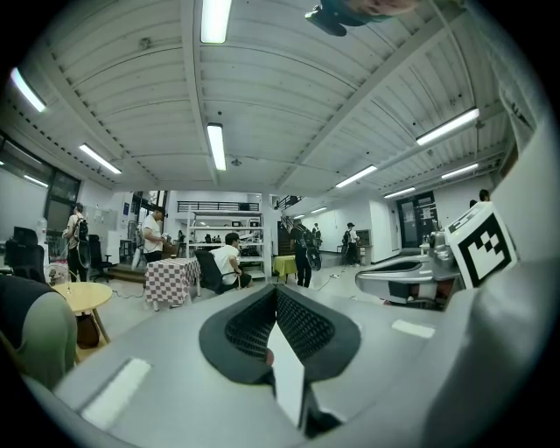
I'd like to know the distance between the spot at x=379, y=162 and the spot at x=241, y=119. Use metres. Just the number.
3.4

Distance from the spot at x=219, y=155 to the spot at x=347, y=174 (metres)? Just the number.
3.5

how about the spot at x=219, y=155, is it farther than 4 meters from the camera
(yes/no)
No

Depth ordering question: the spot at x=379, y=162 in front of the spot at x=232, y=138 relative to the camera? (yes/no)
No

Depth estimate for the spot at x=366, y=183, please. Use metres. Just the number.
4.2

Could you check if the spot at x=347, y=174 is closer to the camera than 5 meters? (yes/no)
Yes

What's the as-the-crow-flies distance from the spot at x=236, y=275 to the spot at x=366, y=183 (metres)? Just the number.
5.0

